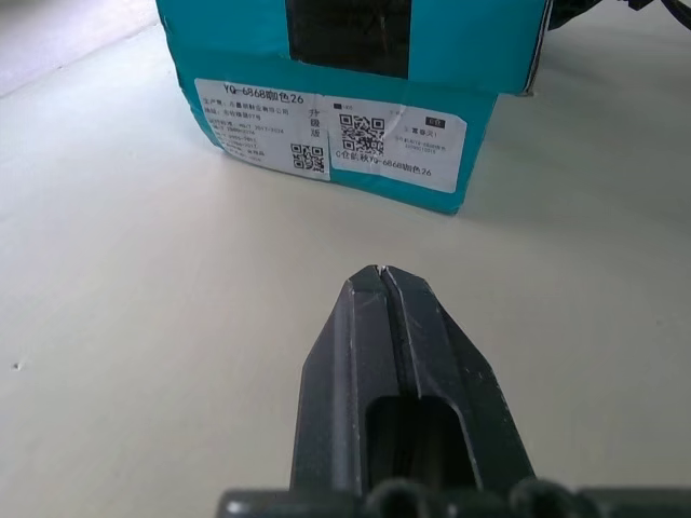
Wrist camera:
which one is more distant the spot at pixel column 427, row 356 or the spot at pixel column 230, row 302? The spot at pixel column 230, row 302 is farther.
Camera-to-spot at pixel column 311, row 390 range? Its depth is about 0.064 meters.
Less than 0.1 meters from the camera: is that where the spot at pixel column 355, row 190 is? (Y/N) N.
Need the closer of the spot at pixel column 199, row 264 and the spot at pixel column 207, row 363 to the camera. That would be the spot at pixel column 207, row 363.
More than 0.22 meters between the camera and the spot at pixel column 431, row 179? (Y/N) N.
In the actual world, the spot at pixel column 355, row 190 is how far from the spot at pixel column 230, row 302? 0.077 meters
